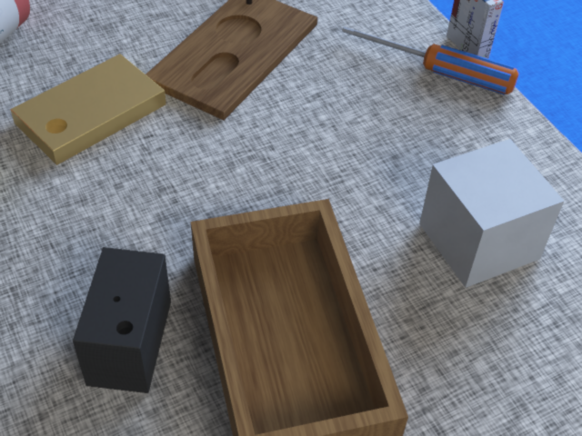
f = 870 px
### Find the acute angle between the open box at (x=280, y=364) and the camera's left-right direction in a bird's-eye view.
about 76 deg

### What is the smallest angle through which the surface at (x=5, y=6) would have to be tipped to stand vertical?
about 17 deg

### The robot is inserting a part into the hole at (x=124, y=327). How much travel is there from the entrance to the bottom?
about 0.3 in

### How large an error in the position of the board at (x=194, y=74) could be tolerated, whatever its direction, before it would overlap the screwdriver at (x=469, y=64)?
about 1.1 in

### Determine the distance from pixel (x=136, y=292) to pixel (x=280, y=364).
about 3.9 in

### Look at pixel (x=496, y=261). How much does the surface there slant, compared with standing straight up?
about 0 deg

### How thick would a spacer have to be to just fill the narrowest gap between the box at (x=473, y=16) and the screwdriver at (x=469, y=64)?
about 0.4 in

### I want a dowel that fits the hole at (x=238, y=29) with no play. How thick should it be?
about 1.6 in

